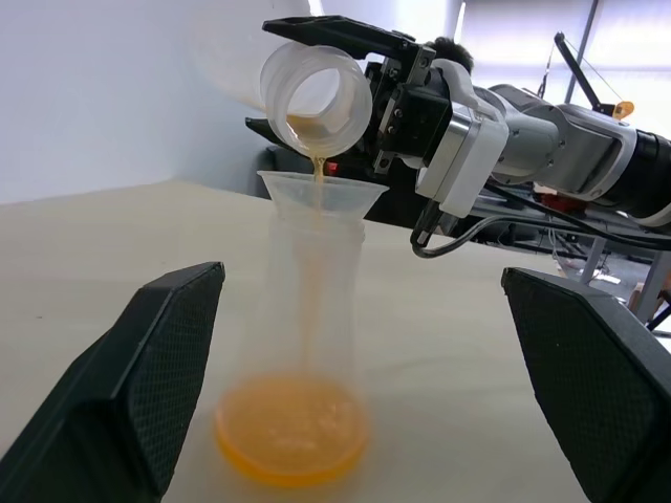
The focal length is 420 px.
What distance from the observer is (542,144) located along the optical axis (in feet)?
0.850

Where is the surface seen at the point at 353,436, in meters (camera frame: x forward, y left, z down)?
(0.249, -0.011, 0.112)

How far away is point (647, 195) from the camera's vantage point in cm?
28.3

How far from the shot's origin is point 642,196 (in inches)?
11.17

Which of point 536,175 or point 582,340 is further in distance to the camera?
point 536,175

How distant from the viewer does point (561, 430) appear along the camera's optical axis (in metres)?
0.074

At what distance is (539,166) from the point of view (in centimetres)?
27.1

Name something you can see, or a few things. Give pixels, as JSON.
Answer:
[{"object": "funnel", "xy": [320, 195]}, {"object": "bottle", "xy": [303, 346]}]

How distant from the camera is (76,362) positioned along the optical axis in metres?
0.060

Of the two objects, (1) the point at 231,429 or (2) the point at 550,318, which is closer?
(2) the point at 550,318

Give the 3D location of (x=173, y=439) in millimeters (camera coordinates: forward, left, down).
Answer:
(70, 28, 32)

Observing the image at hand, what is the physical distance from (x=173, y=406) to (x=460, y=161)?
0.555 feet

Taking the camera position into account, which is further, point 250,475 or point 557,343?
point 250,475

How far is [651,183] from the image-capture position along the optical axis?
278mm

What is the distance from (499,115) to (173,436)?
191 millimetres

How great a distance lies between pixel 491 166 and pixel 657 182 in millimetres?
167

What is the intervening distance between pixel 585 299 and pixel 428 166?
15.4 cm

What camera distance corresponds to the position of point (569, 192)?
0.955 ft
